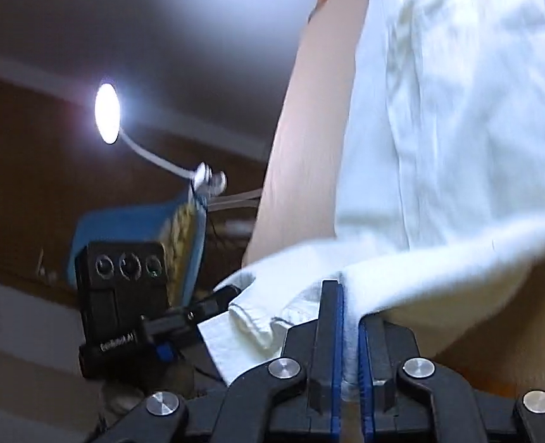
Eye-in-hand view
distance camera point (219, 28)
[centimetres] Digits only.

98.8

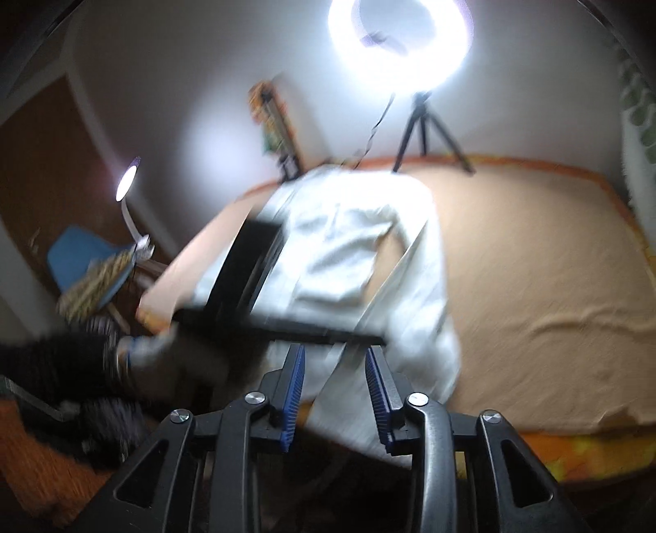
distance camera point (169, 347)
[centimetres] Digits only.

18.7

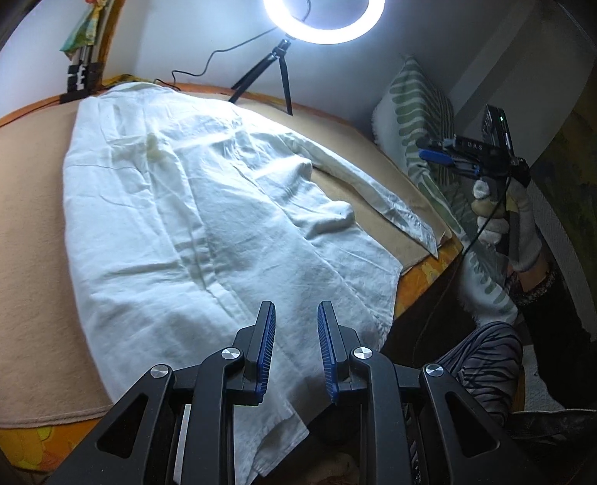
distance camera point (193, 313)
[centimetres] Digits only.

16.1

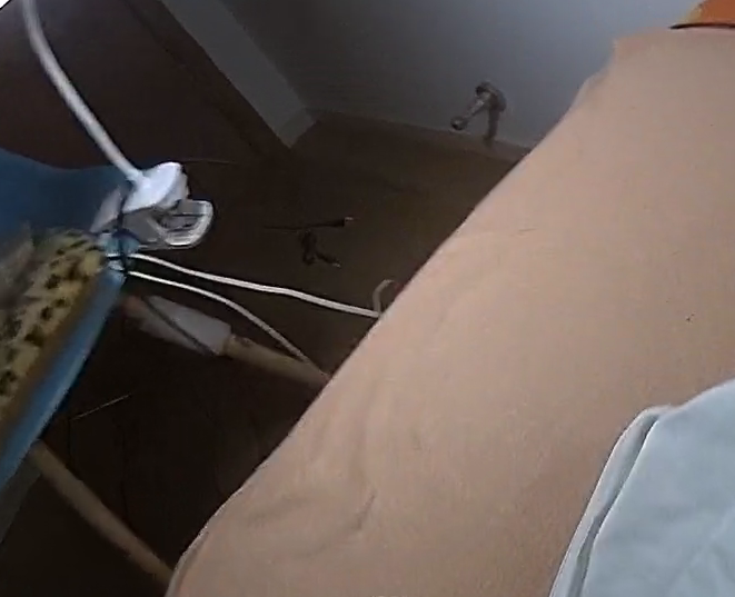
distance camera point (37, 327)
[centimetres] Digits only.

53.0

